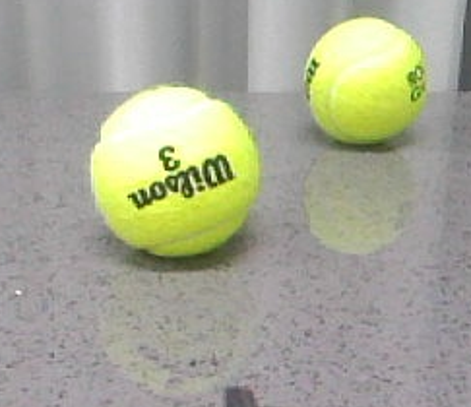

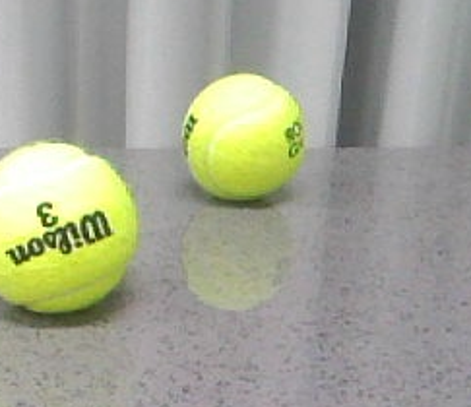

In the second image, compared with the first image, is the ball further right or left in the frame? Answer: left
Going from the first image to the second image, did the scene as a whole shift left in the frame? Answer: yes
